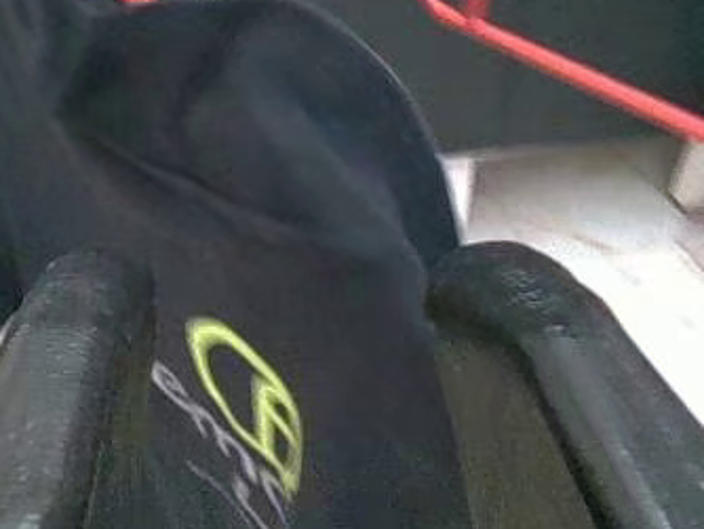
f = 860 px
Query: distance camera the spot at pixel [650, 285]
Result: 125.6 centimetres
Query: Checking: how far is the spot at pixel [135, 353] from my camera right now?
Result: 7.9 centimetres
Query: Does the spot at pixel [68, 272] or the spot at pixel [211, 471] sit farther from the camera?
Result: The spot at pixel [211, 471]
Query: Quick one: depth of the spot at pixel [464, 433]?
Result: 9.7 centimetres
